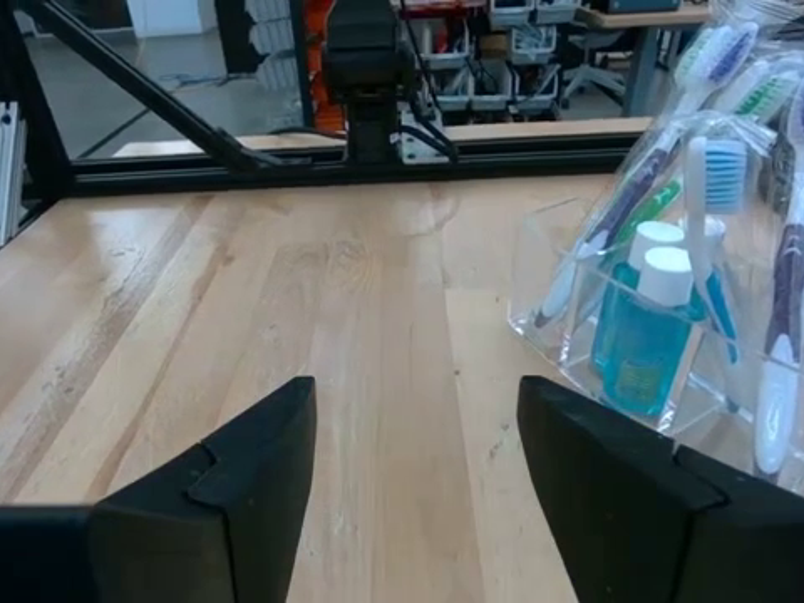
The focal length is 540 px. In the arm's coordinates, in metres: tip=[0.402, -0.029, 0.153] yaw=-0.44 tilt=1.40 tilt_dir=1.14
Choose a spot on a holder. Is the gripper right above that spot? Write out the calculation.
Holder: pixel (665, 362)
Where the gripper would land: below the picture
Error right in the picture ≈ 0.137 m
Error up in the picture ≈ 0.138 m
Picture right, in the arm's axes = (cos(yaw), sin(yaw)) = (cos(-0.44), sin(-0.44)) = (0.905, -0.426)
Picture up, in the arm's axes = (-sin(yaw), cos(yaw)) = (0.426, 0.905)
Move = error right * picture right + error up * picture up = 0.137 * (0.905, -0.426) + 0.138 * (0.426, 0.905) = (0.183, 0.067) m
Target = tip + move = (0.402, -0.029) + (0.183, 0.067) = (0.585, 0.038) m
Distance to move = sqrt(0.183^2 + 0.067^2) = 0.195 m
Lined up (within 0.02 m)? 0.195 >= 0.02, so no
